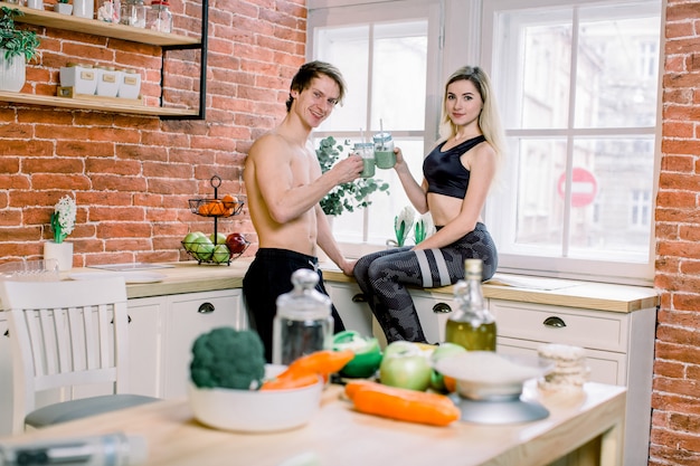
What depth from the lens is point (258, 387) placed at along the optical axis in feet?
5.22

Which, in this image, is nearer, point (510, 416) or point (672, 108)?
point (510, 416)

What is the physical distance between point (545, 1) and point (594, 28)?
258mm

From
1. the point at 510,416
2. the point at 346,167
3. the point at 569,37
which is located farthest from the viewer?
the point at 569,37

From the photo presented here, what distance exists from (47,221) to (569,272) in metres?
2.31

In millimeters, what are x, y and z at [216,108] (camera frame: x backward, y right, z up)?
(-4484, -676, 628)

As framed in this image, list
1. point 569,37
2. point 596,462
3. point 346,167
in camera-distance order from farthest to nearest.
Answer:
point 569,37 → point 346,167 → point 596,462

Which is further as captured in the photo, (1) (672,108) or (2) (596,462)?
(1) (672,108)

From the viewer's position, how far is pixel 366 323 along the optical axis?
4.03 metres

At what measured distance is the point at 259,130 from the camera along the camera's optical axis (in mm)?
4727

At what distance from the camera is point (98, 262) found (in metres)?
3.96

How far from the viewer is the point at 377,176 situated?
4.73 meters

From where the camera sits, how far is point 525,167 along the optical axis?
430 centimetres

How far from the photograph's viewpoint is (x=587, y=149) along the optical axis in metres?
4.09

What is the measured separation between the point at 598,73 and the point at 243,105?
1.79 meters

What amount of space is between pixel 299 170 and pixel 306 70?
0.42 metres

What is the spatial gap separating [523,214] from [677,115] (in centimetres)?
95

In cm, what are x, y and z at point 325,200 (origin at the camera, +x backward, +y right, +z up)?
(-440, -12, 16)

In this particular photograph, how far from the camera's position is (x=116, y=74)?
375 cm

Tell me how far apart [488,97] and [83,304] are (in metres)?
1.96

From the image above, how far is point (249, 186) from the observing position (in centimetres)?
366

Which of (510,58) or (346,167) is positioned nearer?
(346,167)

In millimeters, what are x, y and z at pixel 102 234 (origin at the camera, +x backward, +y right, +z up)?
(-3967, -1108, -5)
